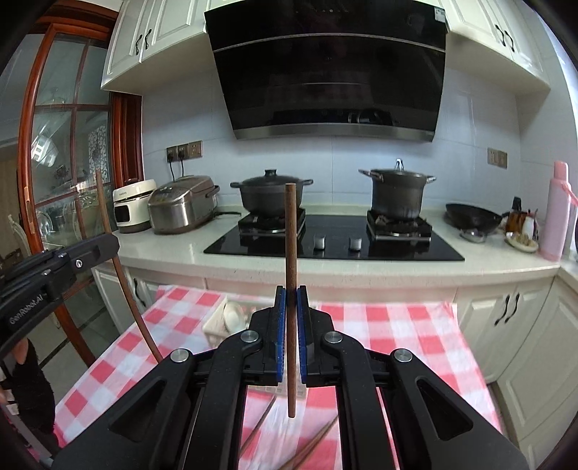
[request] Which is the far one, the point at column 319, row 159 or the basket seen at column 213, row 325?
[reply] The point at column 319, row 159 is the more distant one.
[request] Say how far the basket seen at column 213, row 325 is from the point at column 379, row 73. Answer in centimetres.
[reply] It's about 93.0 cm.
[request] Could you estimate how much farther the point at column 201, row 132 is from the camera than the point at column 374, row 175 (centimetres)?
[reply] The gap is 36.4 cm.
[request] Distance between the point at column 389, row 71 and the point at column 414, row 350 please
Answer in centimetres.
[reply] They're about 89.8 cm apart.
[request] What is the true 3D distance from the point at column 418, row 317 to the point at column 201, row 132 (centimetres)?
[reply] Just about 125.4 cm.
